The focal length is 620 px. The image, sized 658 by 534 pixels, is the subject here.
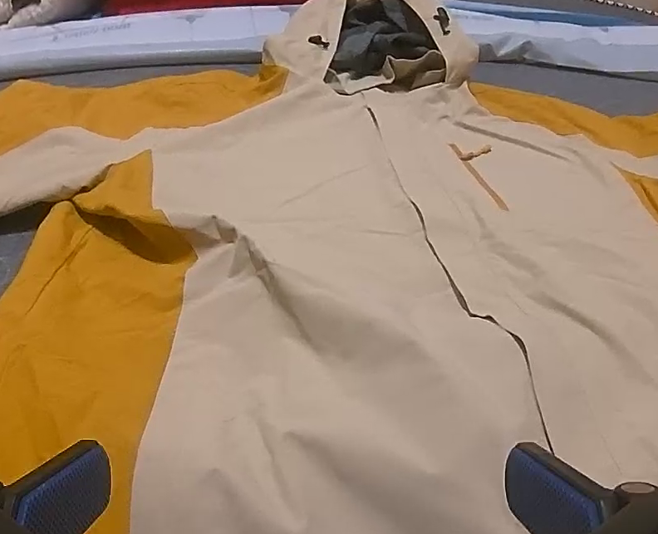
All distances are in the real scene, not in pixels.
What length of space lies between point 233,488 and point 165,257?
20.1 centimetres

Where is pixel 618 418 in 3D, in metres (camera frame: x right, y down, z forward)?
(0.159, 0.081, 0.305)

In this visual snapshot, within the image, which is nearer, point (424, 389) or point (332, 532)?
point (332, 532)

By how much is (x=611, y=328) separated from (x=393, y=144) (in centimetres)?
30.0

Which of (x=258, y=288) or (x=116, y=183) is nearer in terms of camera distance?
(x=258, y=288)

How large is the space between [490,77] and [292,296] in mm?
604

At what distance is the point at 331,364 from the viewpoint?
331mm

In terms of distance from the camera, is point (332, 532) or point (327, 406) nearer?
point (332, 532)

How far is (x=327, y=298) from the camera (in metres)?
0.35

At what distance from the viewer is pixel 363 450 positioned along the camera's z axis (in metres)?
0.28

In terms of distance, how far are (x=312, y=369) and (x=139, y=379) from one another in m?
0.10

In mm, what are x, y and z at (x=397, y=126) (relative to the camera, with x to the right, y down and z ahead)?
(70, -144, 623)

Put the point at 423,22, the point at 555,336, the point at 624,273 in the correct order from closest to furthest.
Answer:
the point at 555,336, the point at 624,273, the point at 423,22

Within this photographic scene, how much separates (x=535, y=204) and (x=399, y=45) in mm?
312

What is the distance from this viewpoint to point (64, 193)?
47.1 cm

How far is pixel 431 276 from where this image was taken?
1.380 feet

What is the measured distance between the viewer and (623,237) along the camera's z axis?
48.4 cm

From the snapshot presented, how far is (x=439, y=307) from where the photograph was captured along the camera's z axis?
0.38 m

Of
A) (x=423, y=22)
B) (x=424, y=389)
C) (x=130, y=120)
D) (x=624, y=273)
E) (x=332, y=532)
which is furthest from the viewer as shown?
(x=423, y=22)

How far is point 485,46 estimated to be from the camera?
2.889 feet

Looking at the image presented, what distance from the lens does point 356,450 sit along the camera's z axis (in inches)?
10.87

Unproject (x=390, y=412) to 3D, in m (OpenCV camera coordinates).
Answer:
(0.030, 0.071, 0.296)

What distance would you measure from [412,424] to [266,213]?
0.25m
